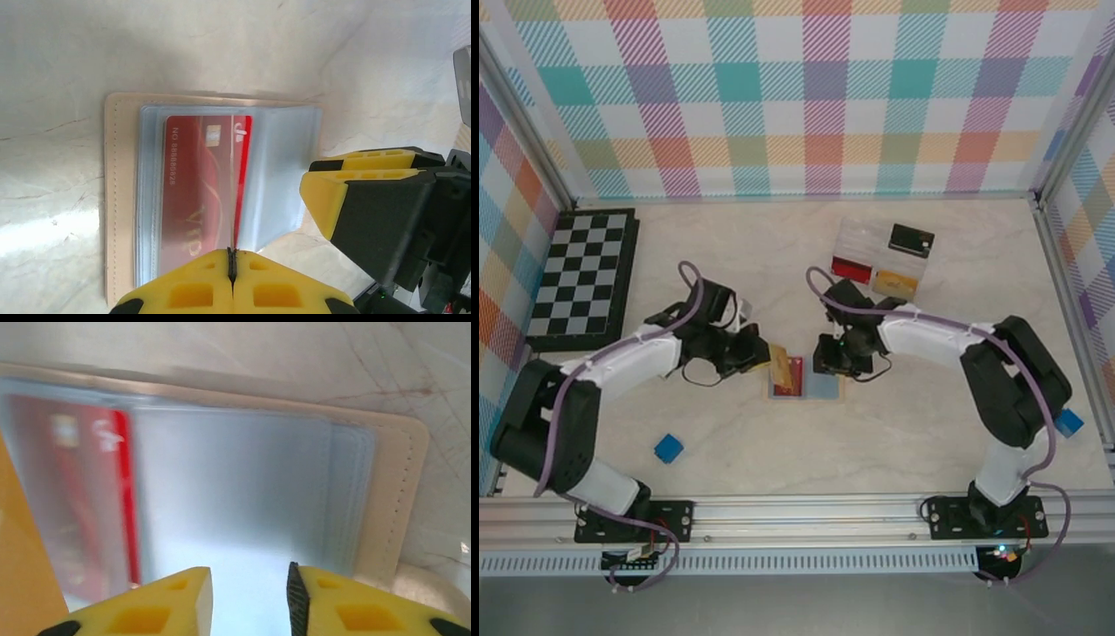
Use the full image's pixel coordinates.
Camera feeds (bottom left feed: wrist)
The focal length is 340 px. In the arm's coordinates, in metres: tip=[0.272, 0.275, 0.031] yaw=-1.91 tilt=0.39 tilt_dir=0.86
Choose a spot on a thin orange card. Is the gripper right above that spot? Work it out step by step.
Thin orange card: at (6, 532)
Where the gripper would land: (270, 550)
Error right in the picture ≈ -0.074 m
Error up in the picture ≈ 0.009 m
Picture right, in the arm's axes = (cos(yaw), sin(yaw)) = (cos(-1.91), sin(-1.91)) = (-0.333, -0.943)
Picture up, in the arm's axes = (-sin(yaw), cos(yaw)) = (0.943, -0.333)
Move = error right × picture right + error up × picture up = -0.074 × (-0.333, -0.943) + 0.009 × (0.943, -0.333) = (0.033, 0.067) m
Target = tip + move = (0.272, 0.275) + (0.033, 0.067) = (0.305, 0.342) m
Length of the move = √(0.033² + 0.067²) = 0.075 m
Lined up (within 0.02 m)? 0.075 ≥ 0.02, so no
